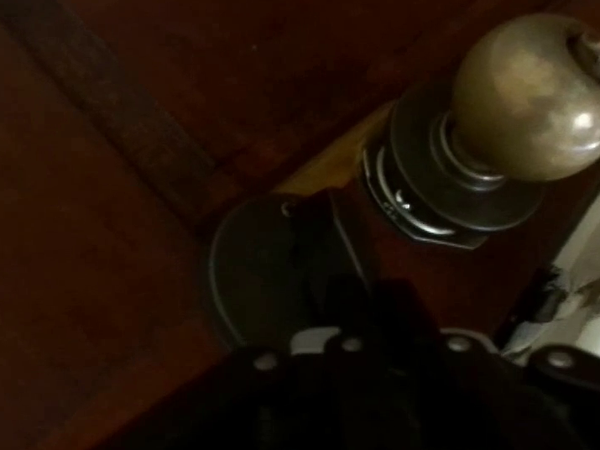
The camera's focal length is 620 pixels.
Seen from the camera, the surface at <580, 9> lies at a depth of 39.9 centimeters.
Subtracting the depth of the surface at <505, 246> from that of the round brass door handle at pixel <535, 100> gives -6.5 centimeters.
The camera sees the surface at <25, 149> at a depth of 21.8 centimeters.
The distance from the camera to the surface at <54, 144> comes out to 22.3 centimeters.
